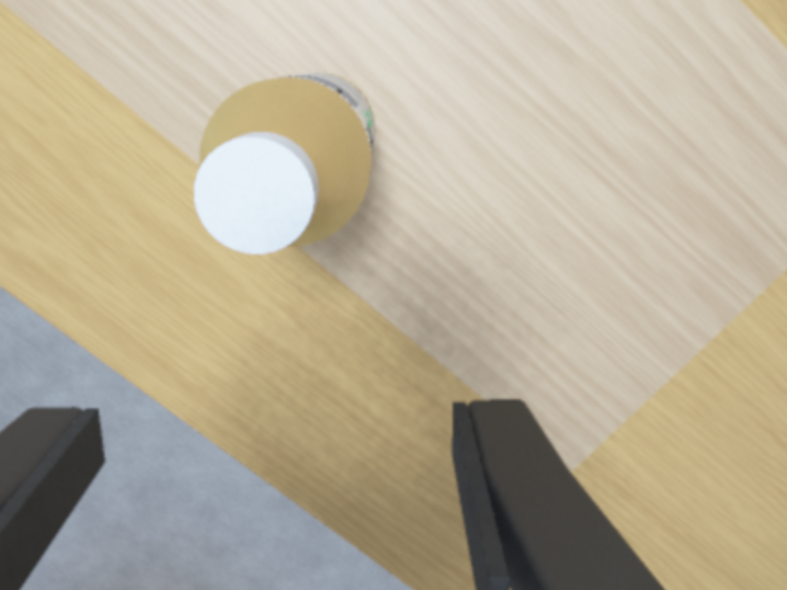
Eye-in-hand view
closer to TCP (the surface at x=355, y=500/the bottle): bottle
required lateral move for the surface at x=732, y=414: right
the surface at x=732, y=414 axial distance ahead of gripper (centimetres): 23.5
